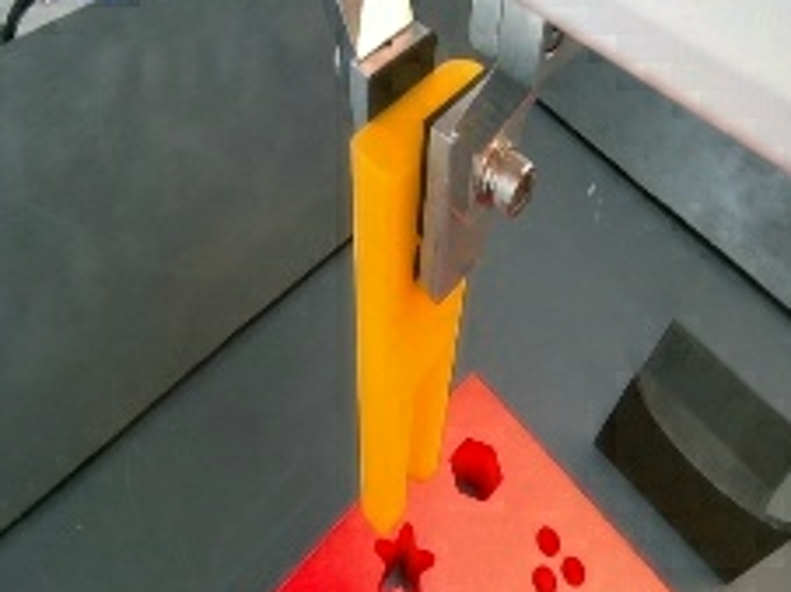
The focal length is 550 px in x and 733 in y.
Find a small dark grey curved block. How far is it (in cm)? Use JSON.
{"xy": [705, 439], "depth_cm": 44.2}
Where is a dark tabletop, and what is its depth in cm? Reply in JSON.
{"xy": [120, 285], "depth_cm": 39.8}
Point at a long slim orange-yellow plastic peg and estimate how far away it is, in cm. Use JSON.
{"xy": [400, 334], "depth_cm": 15.6}
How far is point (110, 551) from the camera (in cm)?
37.5
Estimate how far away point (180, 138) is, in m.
0.42
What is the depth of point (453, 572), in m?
0.34
